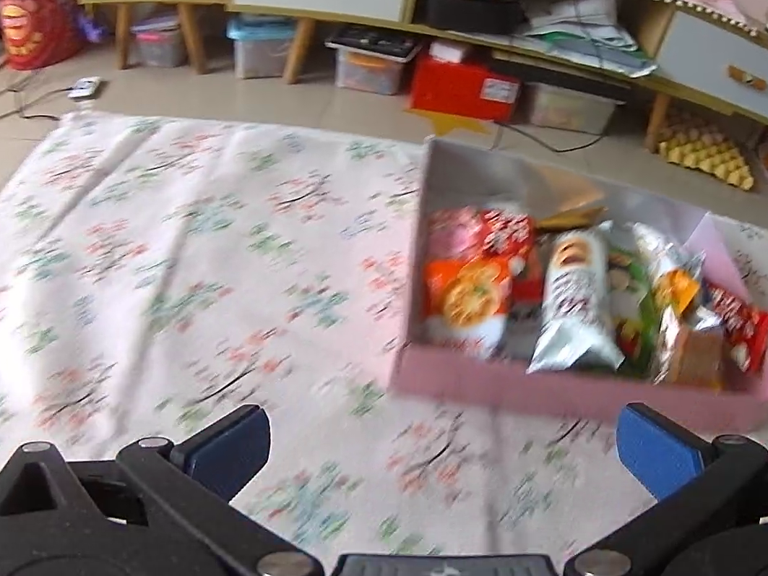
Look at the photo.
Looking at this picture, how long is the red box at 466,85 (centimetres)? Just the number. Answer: 23.3
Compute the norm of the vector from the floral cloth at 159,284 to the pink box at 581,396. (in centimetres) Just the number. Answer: 26.0
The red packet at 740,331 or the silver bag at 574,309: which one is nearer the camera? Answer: silver bag
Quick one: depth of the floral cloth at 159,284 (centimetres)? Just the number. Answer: 30.2
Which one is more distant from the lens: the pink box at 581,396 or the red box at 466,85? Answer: red box
